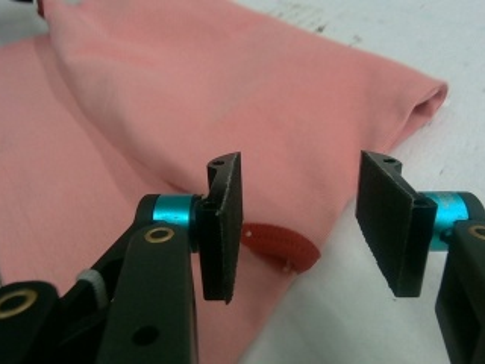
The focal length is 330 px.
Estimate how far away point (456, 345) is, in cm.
6.7
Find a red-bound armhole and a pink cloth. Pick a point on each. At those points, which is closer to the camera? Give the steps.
Red-bound armhole: pixel (272, 240), depth ≈ 12.4 cm
Pink cloth: pixel (159, 85), depth ≈ 20.2 cm
Comparison: 12.4 < 20.2
Closer to the camera: red-bound armhole
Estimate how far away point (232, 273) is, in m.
0.087
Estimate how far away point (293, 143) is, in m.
0.164
